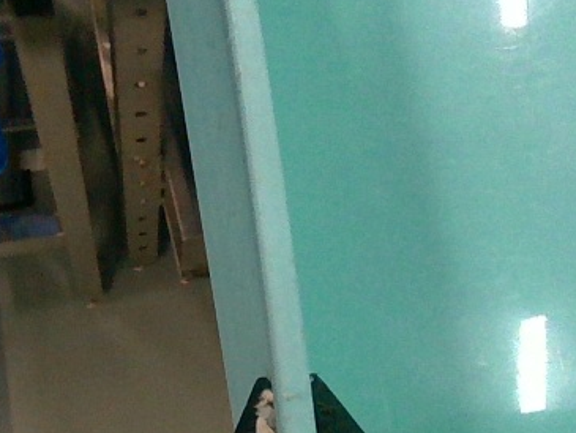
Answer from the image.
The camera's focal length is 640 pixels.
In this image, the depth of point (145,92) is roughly 715 millimeters.
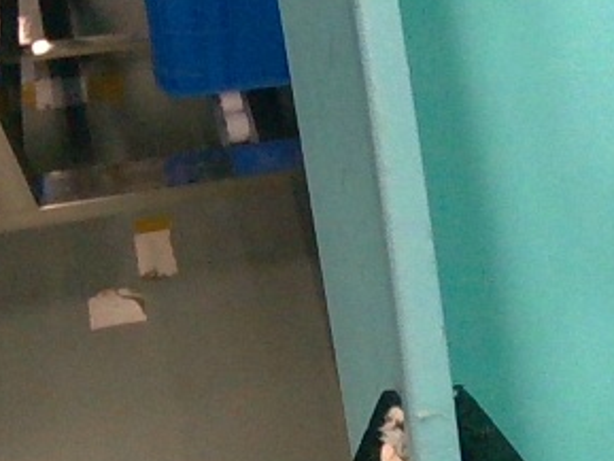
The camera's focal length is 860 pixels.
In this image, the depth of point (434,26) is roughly 189 millimeters.
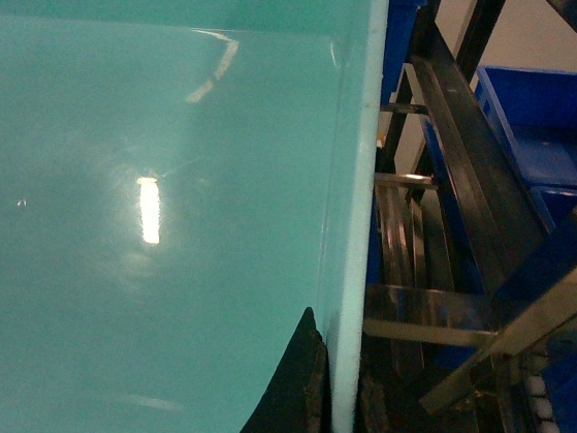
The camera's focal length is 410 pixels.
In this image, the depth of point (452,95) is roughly 739 millimeters.
